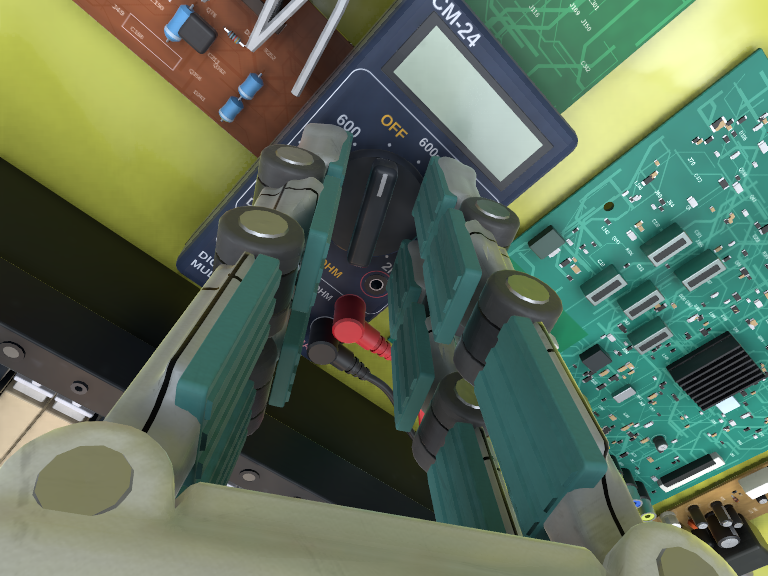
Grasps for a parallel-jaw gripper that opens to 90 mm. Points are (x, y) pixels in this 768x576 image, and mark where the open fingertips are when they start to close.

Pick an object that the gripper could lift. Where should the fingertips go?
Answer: [[186, 164], [307, 16]]

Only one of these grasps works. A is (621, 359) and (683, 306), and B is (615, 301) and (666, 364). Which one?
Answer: A

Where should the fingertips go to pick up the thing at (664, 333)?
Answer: [[606, 356], [690, 305]]

